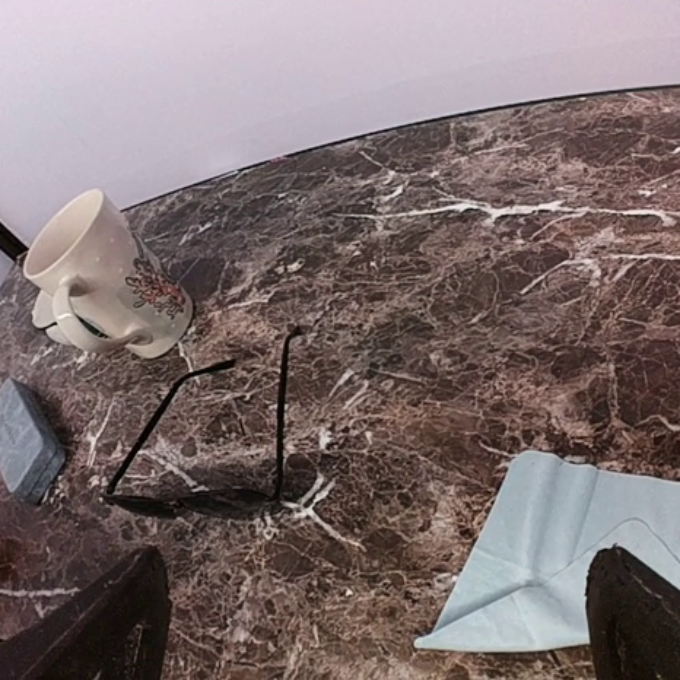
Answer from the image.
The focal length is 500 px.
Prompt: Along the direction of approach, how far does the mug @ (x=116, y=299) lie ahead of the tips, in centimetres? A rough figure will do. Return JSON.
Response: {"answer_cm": 27}

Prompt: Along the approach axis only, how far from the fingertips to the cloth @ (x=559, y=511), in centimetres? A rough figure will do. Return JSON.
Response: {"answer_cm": 11}

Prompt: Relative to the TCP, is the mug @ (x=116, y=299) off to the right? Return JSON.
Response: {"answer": false}

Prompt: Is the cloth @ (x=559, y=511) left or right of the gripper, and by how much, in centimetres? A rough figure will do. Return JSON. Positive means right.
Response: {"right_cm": 9}

